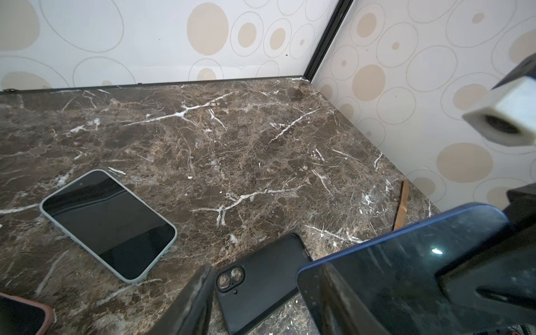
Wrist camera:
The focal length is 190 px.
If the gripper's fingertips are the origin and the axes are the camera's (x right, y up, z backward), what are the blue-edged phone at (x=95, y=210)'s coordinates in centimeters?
(-21.7, -0.1, -14.6)
